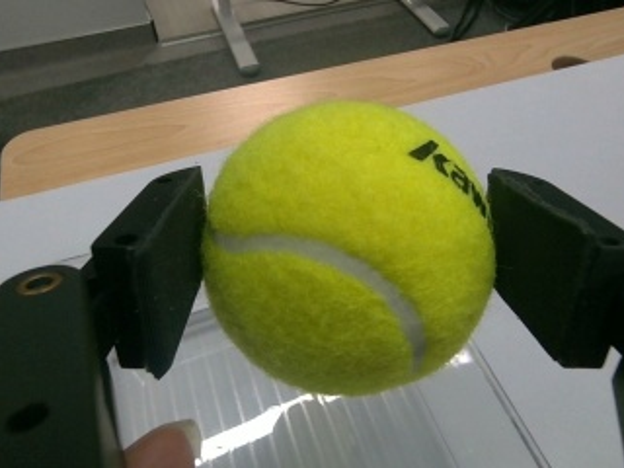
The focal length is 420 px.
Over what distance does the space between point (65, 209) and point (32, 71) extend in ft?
4.776

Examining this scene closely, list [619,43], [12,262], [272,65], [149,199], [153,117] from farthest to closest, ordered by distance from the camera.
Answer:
[272,65] > [619,43] > [153,117] > [12,262] > [149,199]

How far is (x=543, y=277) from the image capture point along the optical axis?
0.083m

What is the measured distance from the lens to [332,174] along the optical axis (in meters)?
0.065

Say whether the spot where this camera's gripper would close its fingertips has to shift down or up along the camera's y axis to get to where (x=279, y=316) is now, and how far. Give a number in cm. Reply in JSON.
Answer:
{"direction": "down", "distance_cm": 1.8}

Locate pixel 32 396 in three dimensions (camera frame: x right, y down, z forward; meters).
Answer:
(-0.034, 0.020, 0.051)

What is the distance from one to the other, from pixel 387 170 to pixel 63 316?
0.055 meters

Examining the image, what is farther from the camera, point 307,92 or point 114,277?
point 307,92

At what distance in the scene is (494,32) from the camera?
1.631 metres

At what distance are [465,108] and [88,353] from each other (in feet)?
1.203

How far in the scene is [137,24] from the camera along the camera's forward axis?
1539 millimetres

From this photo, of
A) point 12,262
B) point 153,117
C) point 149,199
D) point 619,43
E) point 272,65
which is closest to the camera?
point 149,199

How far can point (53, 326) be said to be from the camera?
6.3cm

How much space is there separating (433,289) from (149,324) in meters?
0.050

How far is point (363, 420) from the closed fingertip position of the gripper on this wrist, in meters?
0.147

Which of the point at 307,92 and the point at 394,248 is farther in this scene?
the point at 307,92

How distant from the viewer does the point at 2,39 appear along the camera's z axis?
1.430 metres

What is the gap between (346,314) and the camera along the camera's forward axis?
2.63 inches

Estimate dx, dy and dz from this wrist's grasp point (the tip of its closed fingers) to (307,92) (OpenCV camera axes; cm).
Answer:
(-1.1, -12.9, 29.3)

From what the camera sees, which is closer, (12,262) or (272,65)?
(12,262)

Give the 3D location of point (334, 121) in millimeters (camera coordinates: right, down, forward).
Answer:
(4, -19, 71)

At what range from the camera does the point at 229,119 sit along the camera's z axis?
0.375m

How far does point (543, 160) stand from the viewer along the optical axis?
0.328 metres

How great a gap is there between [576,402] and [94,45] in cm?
175.0

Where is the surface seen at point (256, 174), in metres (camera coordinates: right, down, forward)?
(-0.009, -0.010, 0.070)

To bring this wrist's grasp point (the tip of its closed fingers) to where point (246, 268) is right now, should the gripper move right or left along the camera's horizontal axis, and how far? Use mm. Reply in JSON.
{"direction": "left", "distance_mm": 17}

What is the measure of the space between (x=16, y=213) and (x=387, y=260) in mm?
307
